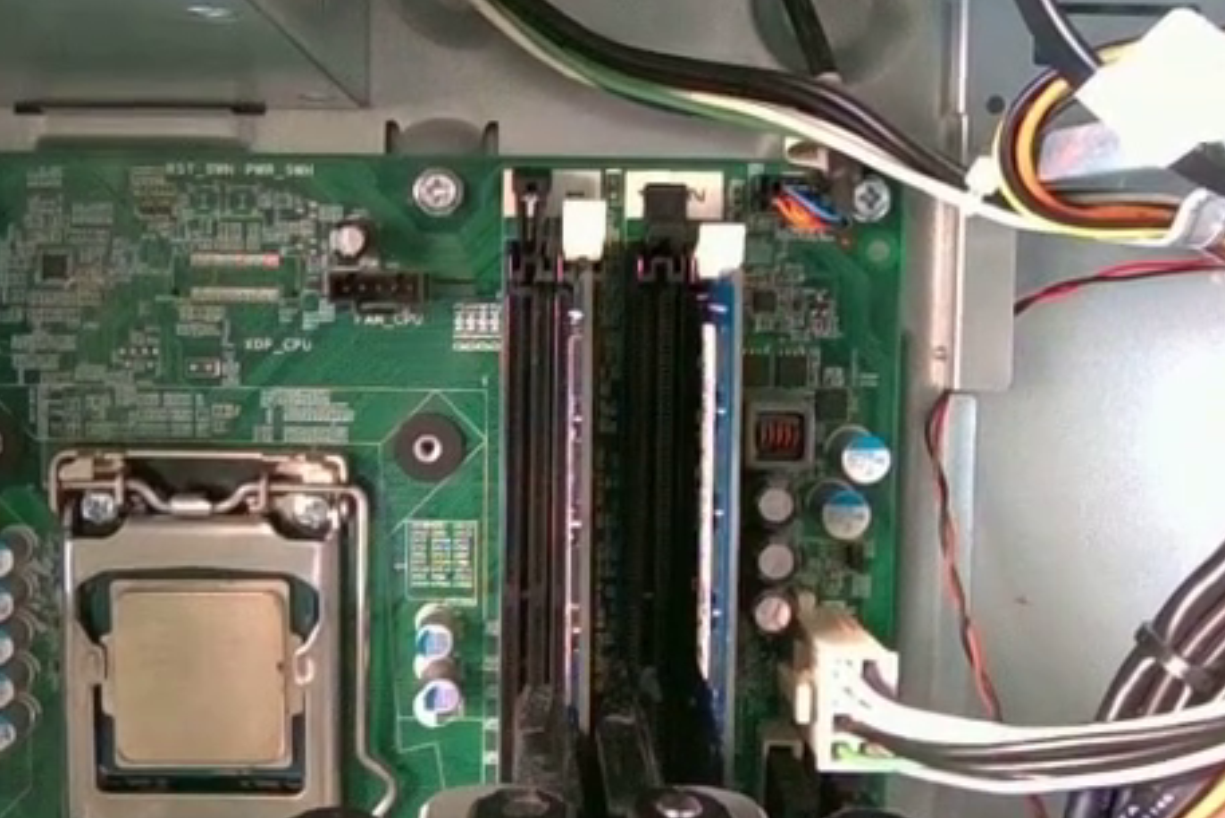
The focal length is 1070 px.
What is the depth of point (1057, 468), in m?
0.197
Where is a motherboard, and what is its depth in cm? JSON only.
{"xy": [140, 505], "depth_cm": 18.0}
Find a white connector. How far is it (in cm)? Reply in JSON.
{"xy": [837, 655], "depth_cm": 16.1}
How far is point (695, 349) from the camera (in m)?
0.167
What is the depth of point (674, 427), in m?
0.168
